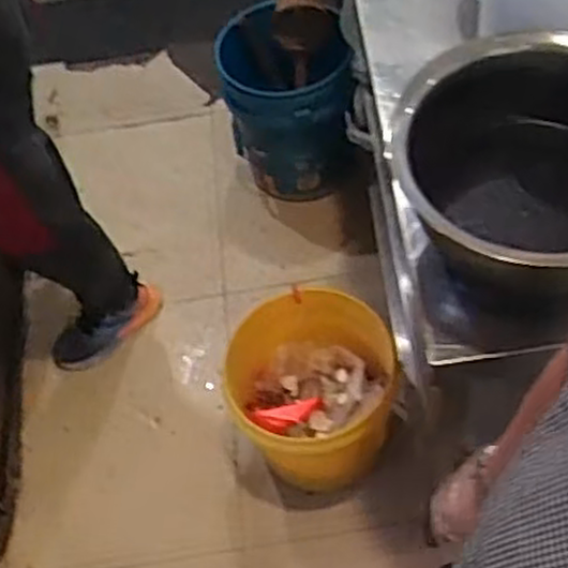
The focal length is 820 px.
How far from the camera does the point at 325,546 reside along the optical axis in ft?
4.69

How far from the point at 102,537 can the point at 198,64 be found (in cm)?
116.6

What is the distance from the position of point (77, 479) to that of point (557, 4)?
48.85 inches

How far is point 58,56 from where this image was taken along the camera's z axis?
7.094 feet

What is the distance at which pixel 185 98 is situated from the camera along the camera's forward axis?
2.09 meters

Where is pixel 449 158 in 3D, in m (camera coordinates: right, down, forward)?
(0.182, -0.138, 0.891)

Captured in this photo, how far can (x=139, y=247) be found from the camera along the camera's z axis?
1.90 m

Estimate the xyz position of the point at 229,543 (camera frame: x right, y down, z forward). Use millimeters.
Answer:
(-98, 474, 1482)

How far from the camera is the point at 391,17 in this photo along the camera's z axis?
1102mm

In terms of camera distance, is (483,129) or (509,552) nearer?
(509,552)

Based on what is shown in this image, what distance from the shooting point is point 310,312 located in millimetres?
1447

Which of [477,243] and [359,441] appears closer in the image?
[477,243]

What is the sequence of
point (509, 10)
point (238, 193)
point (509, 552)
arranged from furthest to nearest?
1. point (238, 193)
2. point (509, 10)
3. point (509, 552)

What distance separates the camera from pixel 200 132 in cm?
206.6

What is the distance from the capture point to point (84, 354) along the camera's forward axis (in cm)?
175.9

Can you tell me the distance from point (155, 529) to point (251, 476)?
202 millimetres

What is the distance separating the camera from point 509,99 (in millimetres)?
873

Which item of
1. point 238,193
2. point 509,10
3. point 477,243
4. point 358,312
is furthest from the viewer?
point 238,193

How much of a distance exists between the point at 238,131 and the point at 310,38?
0.897ft

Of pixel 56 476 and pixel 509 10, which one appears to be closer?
pixel 509 10

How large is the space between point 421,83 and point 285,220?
1.06 metres

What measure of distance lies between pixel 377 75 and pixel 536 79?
9.64 inches

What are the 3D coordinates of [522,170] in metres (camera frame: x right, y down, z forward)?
(0.259, -0.123, 0.877)
